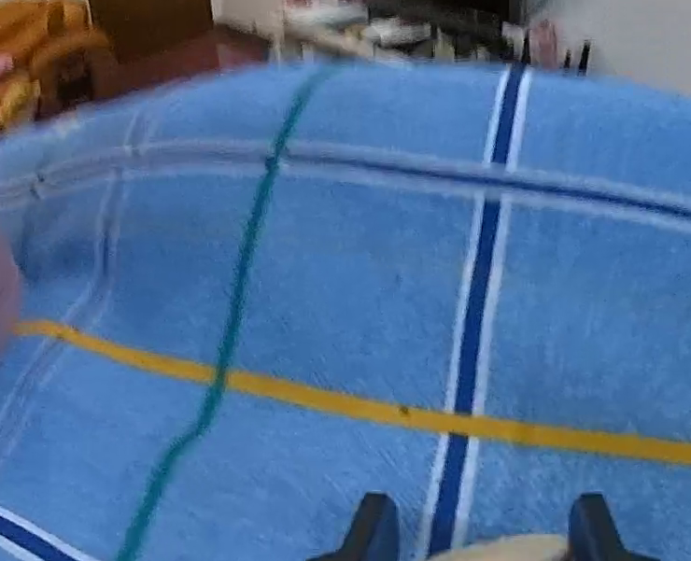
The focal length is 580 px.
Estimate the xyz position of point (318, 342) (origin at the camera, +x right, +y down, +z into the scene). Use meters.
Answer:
(-0.008, 0.019, 0.178)

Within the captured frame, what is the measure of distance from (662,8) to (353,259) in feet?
4.46

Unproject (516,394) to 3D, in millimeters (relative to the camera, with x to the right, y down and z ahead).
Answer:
(48, 32, 155)

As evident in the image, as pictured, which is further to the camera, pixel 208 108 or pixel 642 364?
pixel 208 108

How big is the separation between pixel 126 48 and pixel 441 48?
310.8cm

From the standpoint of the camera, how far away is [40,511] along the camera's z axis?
0.479 feet

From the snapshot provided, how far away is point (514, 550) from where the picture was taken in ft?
0.29

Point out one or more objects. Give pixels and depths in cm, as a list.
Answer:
- blue checked cloth [592,306]: 15.9 cm

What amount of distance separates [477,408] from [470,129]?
97 mm

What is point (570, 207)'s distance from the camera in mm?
173

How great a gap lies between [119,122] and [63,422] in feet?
0.46

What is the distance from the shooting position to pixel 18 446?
6.59 inches

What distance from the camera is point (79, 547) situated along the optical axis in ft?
0.44

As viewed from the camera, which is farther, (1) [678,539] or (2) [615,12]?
(2) [615,12]

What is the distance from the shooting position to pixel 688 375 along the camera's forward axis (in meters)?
0.14

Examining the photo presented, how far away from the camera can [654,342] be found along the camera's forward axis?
150 millimetres

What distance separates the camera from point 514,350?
161 mm

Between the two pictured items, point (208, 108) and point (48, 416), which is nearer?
point (48, 416)
